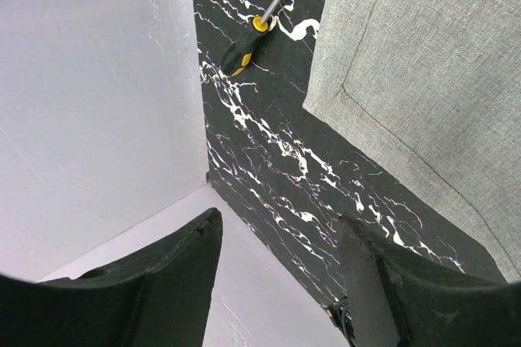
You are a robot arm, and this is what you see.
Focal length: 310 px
Tell me the sideways offset of the cloth @ 451,87 relative to the end effector. I need it in cm. Don't use digits. Answer: Right ten centimetres
Is the gripper going to be short of the cloth @ 451,87 even after moving 10 centimetres in the direction it points? Answer: No
